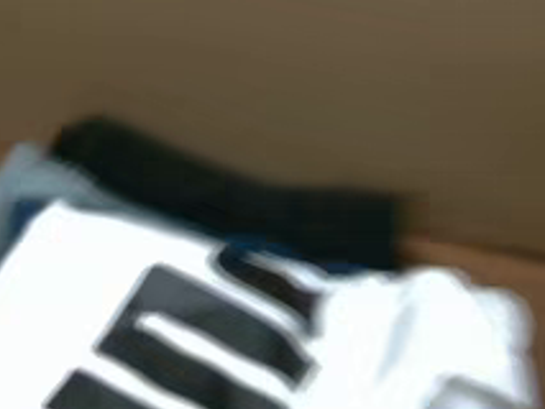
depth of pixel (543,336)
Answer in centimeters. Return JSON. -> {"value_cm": 48.7}
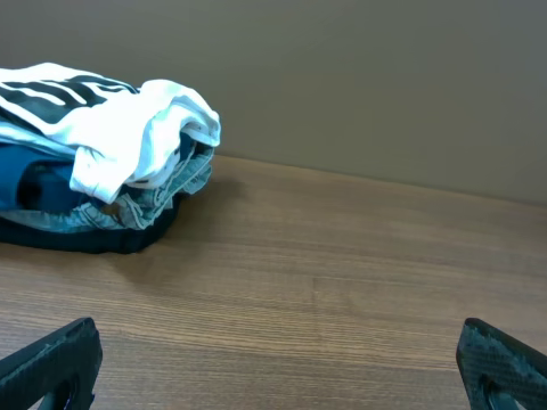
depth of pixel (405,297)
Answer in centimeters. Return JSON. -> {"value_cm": 38.5}
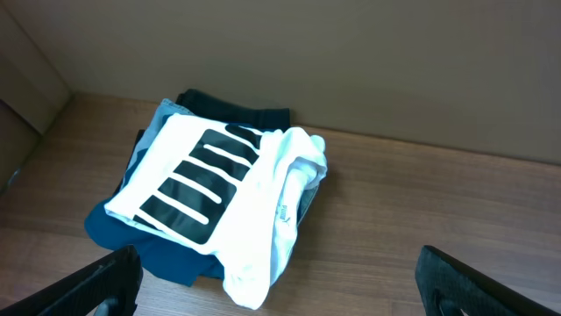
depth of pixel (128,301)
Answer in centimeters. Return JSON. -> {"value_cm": 8.8}
